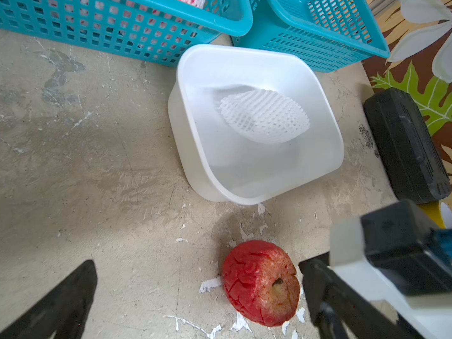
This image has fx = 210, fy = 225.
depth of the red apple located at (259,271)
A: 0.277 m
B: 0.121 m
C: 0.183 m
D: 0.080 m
C
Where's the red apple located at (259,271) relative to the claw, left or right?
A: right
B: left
A
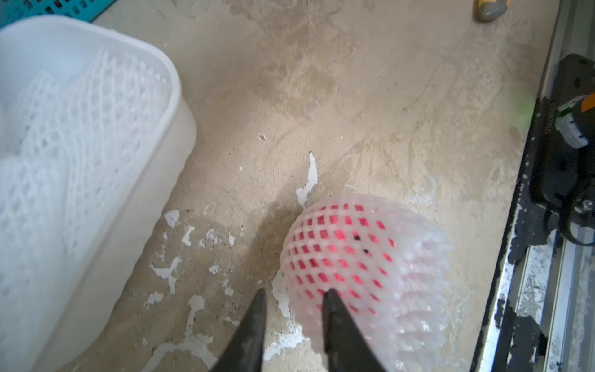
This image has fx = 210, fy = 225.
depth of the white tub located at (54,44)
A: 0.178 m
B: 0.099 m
A
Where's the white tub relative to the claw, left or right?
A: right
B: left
B
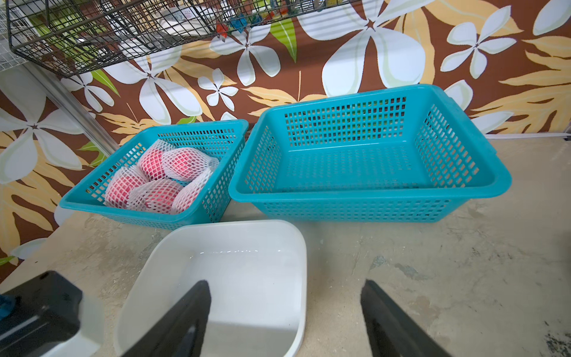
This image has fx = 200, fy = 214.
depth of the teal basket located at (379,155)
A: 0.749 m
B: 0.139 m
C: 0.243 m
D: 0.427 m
D
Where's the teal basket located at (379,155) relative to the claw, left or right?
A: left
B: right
B
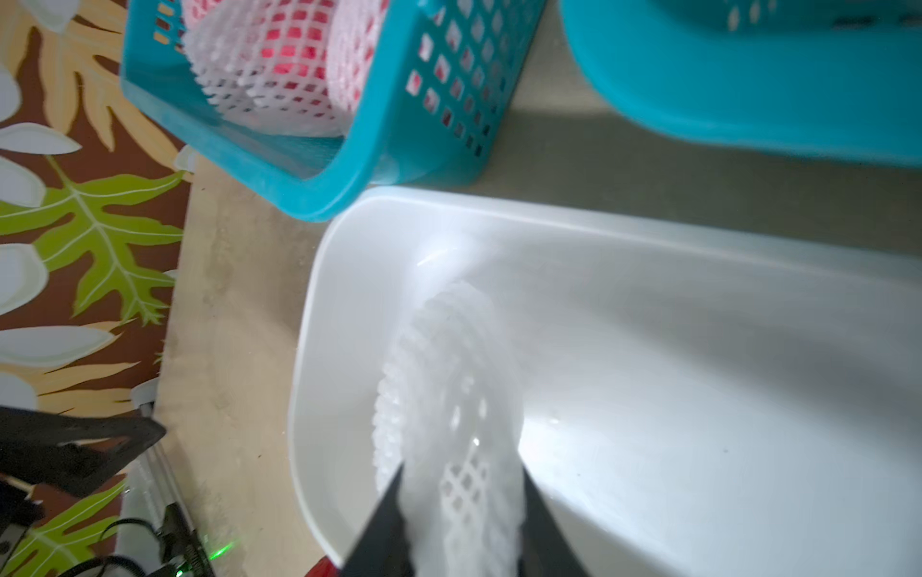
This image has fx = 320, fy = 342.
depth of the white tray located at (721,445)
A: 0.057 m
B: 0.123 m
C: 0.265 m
B
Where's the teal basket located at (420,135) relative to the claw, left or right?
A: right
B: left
B
